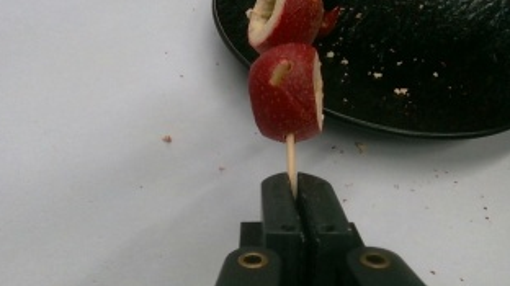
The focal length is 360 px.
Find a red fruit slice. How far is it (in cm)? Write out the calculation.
Position in the image: (286, 92)
Endpoints: (286, 44), (286, 134)
Size in the image = 134 - 44 = 90 px
Physical size ≈ 2.3 cm
Distance from the camera = focal length · physical size / size in the image = 360 · 2.3 / 90 = 9.2 cm
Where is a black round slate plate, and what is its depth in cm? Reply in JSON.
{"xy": [455, 44], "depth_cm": 22.3}
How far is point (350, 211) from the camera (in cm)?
16.0
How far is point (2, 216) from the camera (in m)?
0.15
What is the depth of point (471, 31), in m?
0.23
